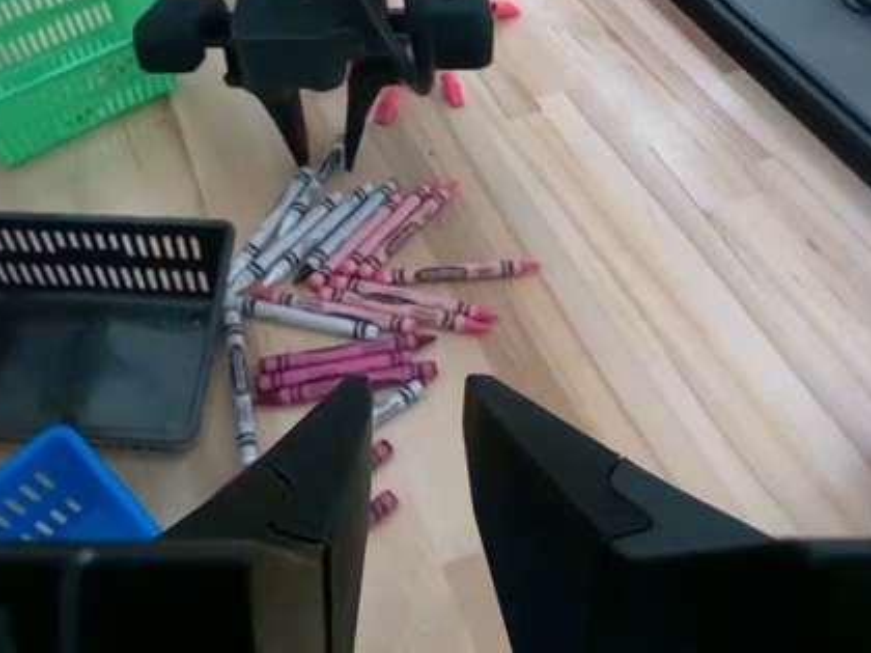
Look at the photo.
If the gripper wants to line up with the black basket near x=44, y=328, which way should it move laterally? left
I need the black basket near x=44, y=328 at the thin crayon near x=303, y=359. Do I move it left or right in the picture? right
